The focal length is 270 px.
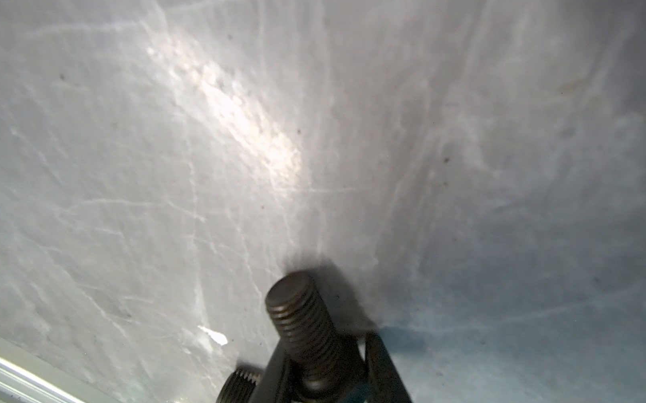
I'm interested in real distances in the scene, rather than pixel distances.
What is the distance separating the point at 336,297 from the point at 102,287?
0.095 m

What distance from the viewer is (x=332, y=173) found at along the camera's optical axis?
0.066 meters

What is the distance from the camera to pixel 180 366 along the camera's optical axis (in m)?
0.134

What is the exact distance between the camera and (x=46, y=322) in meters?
0.137

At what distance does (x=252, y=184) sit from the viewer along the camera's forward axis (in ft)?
0.237

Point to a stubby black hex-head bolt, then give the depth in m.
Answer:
(299,320), 0.076 m

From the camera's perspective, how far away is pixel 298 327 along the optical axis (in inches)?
3.00

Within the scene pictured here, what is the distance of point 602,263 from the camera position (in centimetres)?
6.4

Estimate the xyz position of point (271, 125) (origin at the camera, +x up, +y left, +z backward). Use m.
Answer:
(0.017, 0.012, -0.063)

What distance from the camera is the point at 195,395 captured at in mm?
148

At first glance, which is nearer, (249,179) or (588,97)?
(588,97)

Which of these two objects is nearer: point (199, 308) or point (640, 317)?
point (640, 317)

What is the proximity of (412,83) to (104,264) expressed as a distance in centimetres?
12.0

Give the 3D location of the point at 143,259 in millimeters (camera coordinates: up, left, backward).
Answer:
(-19, 63, -97)

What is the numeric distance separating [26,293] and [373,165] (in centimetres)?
16.5

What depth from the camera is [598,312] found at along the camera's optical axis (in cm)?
7.2

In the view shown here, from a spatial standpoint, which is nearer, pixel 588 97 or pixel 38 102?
pixel 588 97
